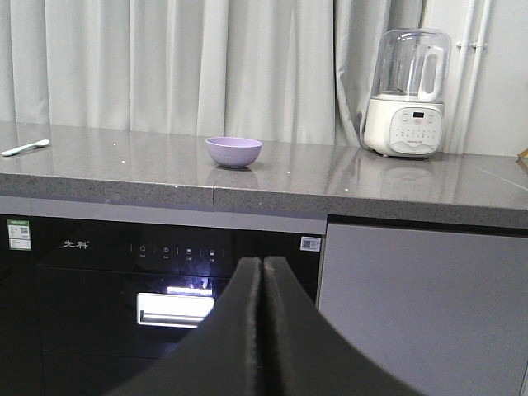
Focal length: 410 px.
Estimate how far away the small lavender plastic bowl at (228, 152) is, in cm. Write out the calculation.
Actual span ≈ 11.5 cm
Endpoints: (209, 152), (259, 152)
Span in pixels = 259 − 209 = 50 px
Distance from the camera = focal length × actual span ÷ span in pixels = 410 × 11.5 ÷ 50 = 94.3 cm
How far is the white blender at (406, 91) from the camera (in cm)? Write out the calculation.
Actual span ≈ 36.5 cm
Endpoints: (400, 156), (412, 29)
Span in pixels = √((412 − 400)² + (156 − 29)²) = 128 px
Distance from the camera = focal length × actual span ÷ span in pixels = 410 × 36.5 ÷ 128 = 116.9 cm
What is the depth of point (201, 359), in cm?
6.9
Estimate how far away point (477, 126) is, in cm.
138.7
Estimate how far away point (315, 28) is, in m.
1.331
